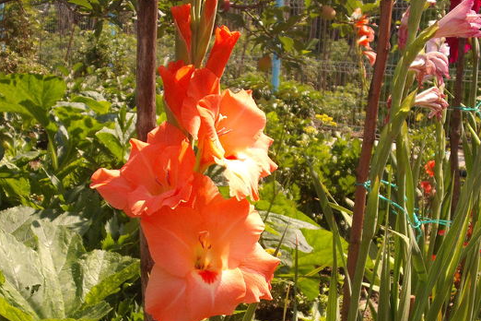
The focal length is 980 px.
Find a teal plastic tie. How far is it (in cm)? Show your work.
Position in the image: (414, 218)
Edges: (357, 183), (449, 225)
Size in the image = √((449 - 357)² + (225 - 183)²) = 101 px
Physical size ≈ 14.0 cm
Distance from the camera = focal length · physical size / size in the image = 980 · 14.0 / 101 = 135.8 cm
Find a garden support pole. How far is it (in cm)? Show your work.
Position in the image: (457, 124)
Edges: (451, 217), (461, 38)
Size in the image = √((461 - 451)² + (217 - 38)²) = 179 px
Physical size ≈ 32.0 cm
Distance from the camera = focal length · physical size / size in the image = 980 · 32.0 / 179 = 175.2 cm
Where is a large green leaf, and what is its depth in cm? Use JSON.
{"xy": [38, 272], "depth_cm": 128.6}
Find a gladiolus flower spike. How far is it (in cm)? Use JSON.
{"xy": [188, 197], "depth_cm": 92.7}
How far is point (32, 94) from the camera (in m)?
1.821
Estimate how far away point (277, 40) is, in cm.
177.4
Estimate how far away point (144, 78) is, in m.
1.040
